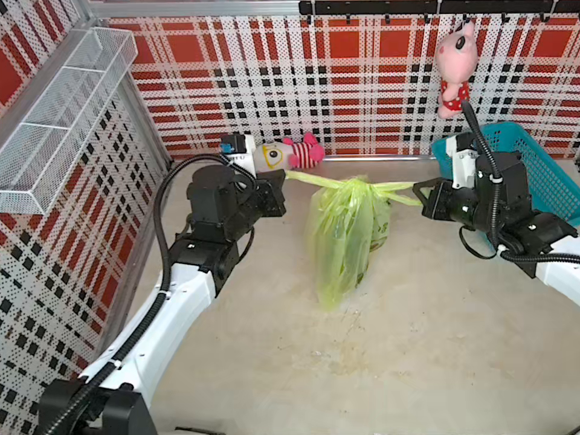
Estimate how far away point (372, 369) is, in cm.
87.5
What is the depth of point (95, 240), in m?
0.964
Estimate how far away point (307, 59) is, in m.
1.047
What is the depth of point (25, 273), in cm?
75.5
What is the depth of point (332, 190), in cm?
81.7
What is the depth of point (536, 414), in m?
0.828
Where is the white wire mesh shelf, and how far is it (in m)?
(25, 177), 0.695 m
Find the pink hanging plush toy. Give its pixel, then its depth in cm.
(456, 52), 92.9 cm
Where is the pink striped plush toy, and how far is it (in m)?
(305, 156), 1.166 m
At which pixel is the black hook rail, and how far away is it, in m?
(545, 9), 0.905 m
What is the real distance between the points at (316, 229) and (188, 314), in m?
0.341
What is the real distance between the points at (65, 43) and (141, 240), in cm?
48.8
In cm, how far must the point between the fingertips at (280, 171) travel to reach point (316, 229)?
12.9
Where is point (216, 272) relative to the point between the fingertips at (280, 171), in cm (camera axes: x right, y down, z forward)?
-4.7, 15.1, -21.9
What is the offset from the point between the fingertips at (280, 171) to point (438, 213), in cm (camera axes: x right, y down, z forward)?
27.3, 7.4, -9.6
